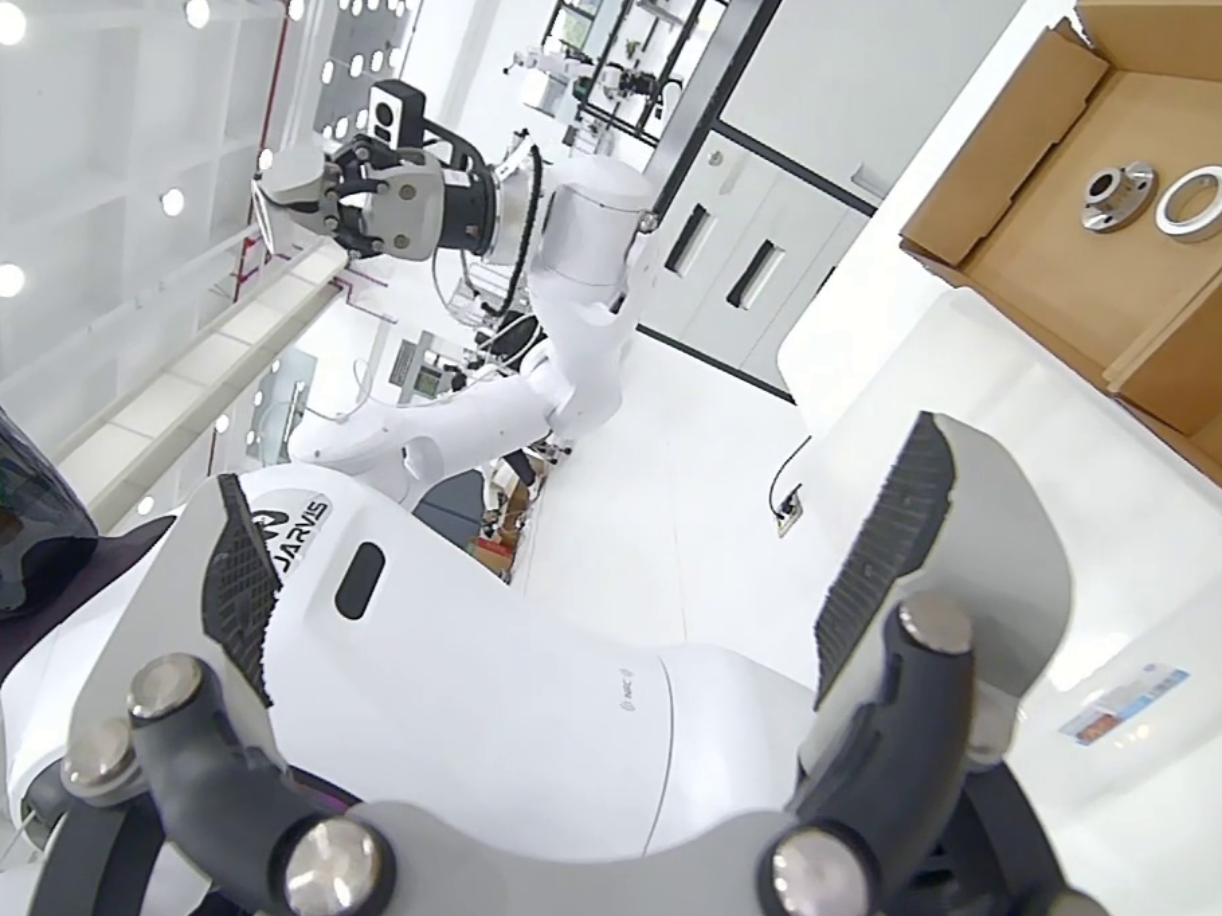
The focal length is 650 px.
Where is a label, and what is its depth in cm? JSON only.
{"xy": [1120, 703], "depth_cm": 33.8}
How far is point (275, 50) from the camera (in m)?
6.189
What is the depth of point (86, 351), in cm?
542.5
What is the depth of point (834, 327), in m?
0.825
